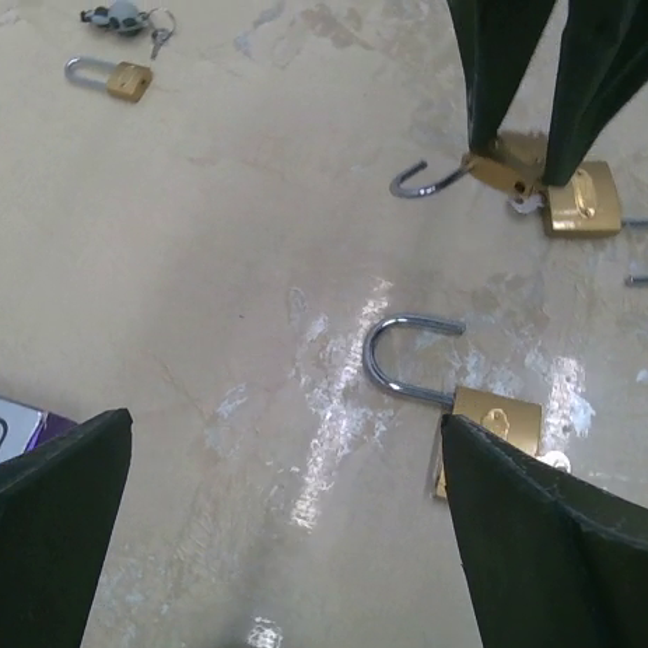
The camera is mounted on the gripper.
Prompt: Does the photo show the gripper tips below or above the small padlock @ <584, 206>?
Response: below

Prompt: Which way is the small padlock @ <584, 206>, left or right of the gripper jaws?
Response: right

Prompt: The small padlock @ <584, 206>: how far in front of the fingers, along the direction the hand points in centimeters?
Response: 22.3

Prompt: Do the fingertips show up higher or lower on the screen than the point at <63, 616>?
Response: higher

